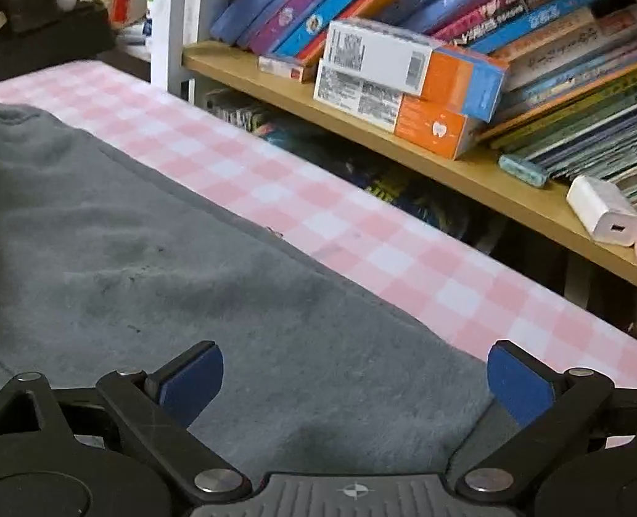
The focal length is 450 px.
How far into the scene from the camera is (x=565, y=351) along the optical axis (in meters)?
0.252

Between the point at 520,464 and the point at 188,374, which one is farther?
the point at 188,374

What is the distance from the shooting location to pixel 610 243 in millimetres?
281

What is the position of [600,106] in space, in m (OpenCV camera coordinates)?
(0.219, -0.117, 0.296)

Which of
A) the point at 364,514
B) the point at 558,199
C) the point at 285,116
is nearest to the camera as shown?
the point at 364,514

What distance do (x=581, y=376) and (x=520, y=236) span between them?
404 millimetres

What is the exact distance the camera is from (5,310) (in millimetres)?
208

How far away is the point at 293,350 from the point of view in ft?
0.712

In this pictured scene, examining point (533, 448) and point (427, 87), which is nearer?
point (533, 448)

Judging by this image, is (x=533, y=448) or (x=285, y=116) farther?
(x=285, y=116)

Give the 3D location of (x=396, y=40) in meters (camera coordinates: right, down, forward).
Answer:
(0.058, -0.167, 0.322)

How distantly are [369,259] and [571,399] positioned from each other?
22.4 cm

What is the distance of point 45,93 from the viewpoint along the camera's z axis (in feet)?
1.502

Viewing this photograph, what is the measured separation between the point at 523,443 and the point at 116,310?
0.689 feet

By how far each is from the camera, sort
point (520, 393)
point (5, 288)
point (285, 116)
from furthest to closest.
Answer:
1. point (285, 116)
2. point (5, 288)
3. point (520, 393)

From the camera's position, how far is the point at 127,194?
0.306 m

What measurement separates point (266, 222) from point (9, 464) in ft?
0.876

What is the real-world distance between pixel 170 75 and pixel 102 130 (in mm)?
126

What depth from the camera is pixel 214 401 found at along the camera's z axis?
194 millimetres

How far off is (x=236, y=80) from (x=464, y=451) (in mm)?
402

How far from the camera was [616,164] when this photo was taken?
0.992 feet

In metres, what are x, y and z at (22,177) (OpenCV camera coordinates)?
(-0.228, -0.059, 0.297)

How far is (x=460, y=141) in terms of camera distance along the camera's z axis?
33.7cm
